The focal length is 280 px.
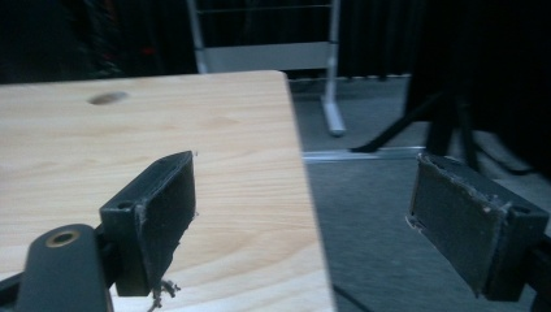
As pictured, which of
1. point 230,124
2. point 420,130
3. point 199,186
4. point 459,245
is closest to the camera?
point 459,245

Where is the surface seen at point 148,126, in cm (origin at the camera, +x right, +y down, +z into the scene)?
(-14.1, -3.2, 31.5)

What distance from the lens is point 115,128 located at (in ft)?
1.038

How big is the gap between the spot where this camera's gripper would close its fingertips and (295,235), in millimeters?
77

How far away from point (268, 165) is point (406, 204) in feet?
3.164

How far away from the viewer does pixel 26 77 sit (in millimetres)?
1345

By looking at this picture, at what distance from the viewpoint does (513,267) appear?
6.3 centimetres

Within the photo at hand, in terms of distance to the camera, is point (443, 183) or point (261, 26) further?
point (261, 26)

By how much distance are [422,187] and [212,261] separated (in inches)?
4.82

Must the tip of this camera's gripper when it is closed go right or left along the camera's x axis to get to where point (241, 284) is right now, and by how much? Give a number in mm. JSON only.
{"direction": "left", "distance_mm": 27}

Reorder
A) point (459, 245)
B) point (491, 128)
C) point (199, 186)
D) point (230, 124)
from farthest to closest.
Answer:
1. point (491, 128)
2. point (230, 124)
3. point (199, 186)
4. point (459, 245)

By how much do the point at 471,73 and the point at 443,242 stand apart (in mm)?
1176

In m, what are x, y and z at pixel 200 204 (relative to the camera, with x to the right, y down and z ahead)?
(-0.054, 0.035, 0.204)

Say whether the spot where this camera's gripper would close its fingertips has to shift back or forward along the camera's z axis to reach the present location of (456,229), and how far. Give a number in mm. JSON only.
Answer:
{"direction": "back", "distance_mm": 38}

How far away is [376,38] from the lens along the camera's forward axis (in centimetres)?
169.0

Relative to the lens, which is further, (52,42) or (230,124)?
(52,42)

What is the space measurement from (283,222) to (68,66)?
1.647m

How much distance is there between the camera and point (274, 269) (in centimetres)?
15.7

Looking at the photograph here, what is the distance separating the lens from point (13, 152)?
27.7 cm

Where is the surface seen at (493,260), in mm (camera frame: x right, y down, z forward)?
(50, 24, 64)

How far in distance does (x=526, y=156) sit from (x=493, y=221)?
5.040ft

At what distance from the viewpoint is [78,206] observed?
0.207 m

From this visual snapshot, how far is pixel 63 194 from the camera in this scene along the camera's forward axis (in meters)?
0.220

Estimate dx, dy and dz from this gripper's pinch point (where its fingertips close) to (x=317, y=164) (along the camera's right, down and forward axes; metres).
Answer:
(0.187, 0.034, 1.186)

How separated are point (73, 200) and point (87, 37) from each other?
60.18 inches

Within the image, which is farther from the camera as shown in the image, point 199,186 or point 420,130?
point 420,130

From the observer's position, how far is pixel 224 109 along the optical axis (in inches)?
13.63
